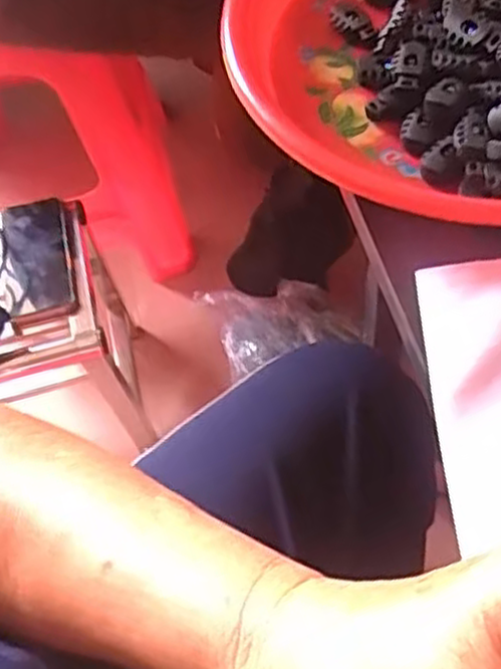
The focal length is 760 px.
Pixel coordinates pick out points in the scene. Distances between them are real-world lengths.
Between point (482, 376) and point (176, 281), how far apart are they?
1.091 meters

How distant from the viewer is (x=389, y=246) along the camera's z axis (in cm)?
30.0

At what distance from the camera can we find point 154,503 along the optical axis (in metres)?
0.250

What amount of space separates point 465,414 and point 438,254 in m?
0.065

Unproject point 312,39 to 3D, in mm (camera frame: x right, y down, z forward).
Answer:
(31, -145, 370)

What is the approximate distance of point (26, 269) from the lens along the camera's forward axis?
878 mm

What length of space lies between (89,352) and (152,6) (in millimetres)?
445

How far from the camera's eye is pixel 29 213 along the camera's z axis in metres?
0.907

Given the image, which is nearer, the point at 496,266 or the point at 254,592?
the point at 254,592

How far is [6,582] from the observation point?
0.821ft

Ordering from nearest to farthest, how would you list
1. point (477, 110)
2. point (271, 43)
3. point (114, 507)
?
1. point (114, 507)
2. point (477, 110)
3. point (271, 43)

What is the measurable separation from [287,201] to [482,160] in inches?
22.88

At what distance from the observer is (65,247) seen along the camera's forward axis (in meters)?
0.889

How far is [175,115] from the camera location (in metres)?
1.475

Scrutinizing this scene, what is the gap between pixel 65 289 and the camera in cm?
84.2

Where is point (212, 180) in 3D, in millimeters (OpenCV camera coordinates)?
(-62, -259, 1280)

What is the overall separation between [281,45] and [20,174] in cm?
117.8

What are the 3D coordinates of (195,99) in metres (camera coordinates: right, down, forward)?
(-0.101, -0.438, 1.423)

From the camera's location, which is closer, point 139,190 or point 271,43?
point 271,43

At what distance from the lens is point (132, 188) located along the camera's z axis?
1.108 metres

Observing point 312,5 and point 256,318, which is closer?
point 312,5

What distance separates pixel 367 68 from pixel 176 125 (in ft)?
3.832

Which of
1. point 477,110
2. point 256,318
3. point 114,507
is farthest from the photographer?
point 256,318
